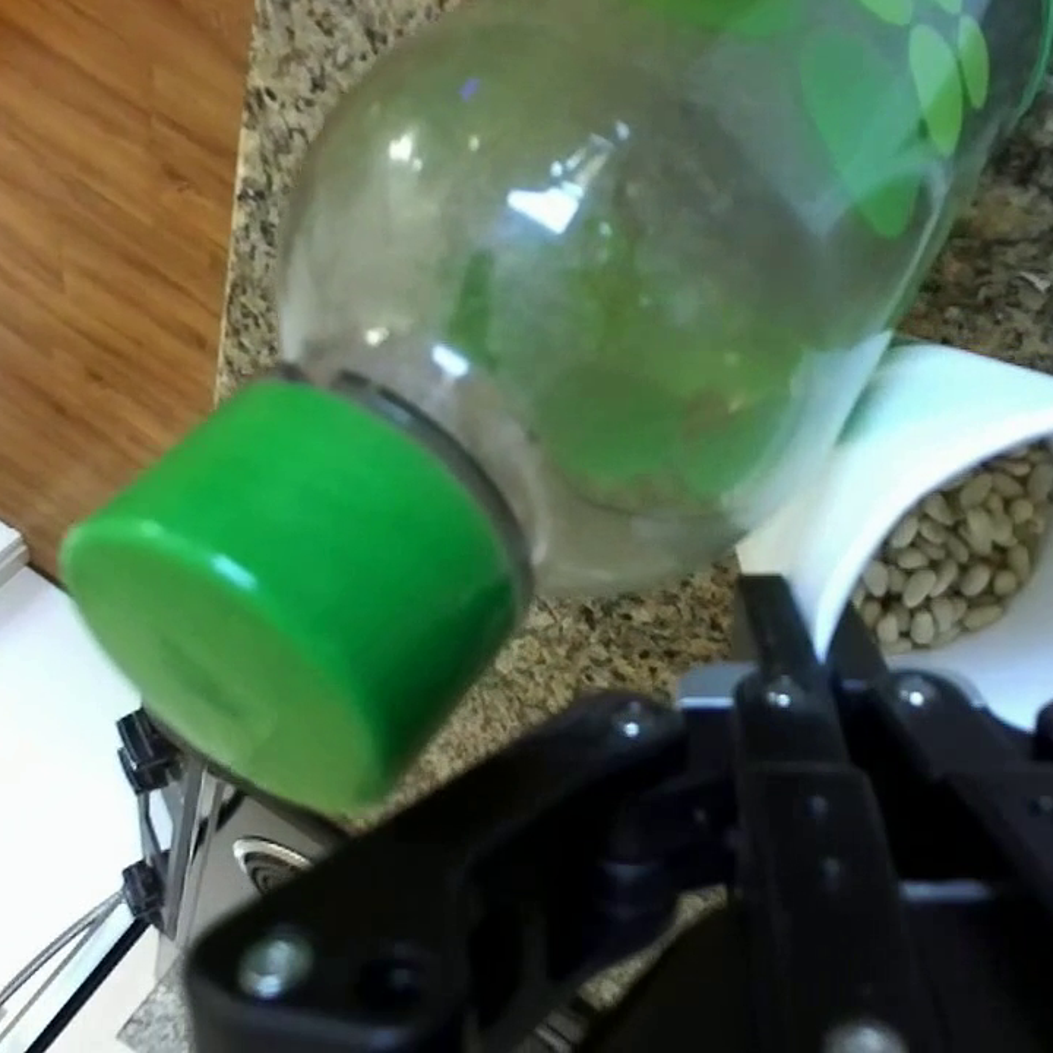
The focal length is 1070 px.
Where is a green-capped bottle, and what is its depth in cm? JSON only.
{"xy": [631, 187], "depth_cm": 12.2}
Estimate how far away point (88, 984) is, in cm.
146.2
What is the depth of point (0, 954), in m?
2.235
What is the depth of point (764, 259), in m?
0.132
